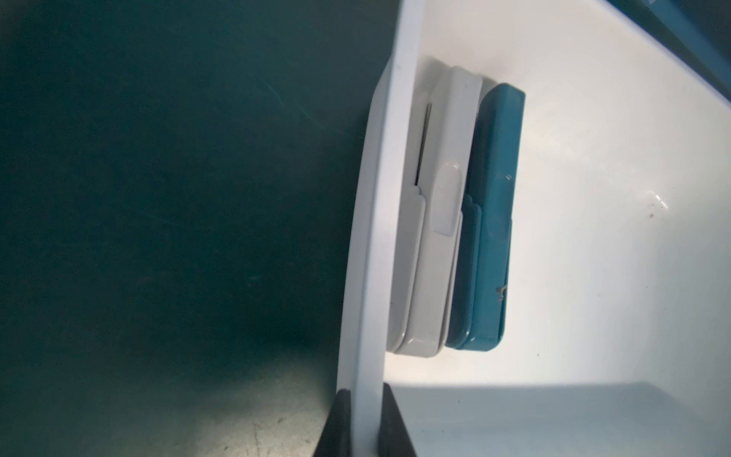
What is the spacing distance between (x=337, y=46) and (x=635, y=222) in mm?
279

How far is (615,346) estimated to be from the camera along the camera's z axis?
0.211m

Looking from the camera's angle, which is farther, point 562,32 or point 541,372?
point 541,372

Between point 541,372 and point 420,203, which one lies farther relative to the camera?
point 541,372

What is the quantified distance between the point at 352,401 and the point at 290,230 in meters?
0.089

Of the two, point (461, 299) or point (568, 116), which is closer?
point (461, 299)

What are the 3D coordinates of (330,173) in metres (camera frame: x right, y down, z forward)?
(-0.018, -0.032, 0.146)

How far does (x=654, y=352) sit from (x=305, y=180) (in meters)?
0.330

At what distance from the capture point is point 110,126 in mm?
113

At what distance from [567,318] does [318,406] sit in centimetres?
18.8

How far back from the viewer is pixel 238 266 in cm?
12.8

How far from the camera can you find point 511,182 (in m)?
0.133

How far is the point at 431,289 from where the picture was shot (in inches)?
4.74

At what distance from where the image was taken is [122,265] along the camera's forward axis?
0.112 meters

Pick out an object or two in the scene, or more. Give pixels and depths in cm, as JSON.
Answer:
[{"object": "teal pruning plier", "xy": [492, 237], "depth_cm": 13.1}, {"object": "grey pruning plier", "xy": [438, 237], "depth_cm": 12.0}, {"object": "storage box", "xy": [380, 237], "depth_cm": 6.9}]

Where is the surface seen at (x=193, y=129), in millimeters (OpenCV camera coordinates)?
(-82, -47, 124)

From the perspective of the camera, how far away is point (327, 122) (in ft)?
0.482

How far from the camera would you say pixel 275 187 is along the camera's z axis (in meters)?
0.135
